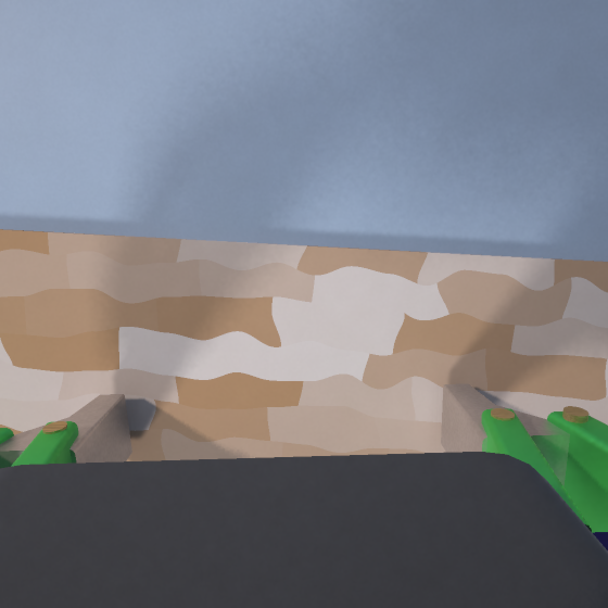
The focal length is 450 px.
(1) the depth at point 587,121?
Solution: Maybe 10.8cm.
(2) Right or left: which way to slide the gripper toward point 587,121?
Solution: That's right.
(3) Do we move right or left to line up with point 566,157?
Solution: Right, as far as I can tell.
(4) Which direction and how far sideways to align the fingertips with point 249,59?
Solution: 0.8cm left to line up with point 249,59.
